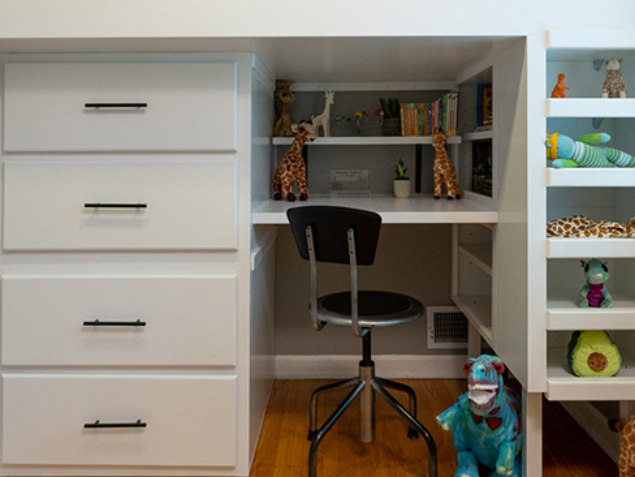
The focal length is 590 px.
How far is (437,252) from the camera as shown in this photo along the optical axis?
2.82 metres

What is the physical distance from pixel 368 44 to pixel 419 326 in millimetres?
1519

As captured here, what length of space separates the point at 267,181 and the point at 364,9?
1066mm

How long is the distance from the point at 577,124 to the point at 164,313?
1.51m

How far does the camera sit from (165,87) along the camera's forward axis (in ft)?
6.14

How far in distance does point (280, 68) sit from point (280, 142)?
0.39 meters

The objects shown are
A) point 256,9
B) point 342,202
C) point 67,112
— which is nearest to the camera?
point 256,9

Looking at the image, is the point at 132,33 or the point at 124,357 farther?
the point at 124,357

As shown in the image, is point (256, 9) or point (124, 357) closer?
point (256, 9)

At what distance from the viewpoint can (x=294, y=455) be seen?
7.00 feet

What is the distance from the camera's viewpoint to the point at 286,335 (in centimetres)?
289

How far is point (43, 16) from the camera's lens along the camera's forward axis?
1669 millimetres

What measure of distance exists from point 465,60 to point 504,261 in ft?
2.40

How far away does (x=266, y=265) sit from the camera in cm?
241

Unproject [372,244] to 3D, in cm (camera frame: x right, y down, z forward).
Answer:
(18, 1, 185)

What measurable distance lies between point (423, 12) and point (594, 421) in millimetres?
1609

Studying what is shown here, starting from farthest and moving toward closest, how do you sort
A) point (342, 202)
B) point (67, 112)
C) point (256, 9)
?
1. point (342, 202)
2. point (67, 112)
3. point (256, 9)

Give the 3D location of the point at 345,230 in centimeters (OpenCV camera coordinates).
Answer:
(9, -3, 185)

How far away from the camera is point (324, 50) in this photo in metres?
1.85

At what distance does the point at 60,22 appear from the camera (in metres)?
1.67

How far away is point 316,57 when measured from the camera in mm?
2019

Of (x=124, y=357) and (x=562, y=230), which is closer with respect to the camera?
(x=562, y=230)

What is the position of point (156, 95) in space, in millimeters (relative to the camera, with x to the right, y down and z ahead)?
(-502, -458, 1877)
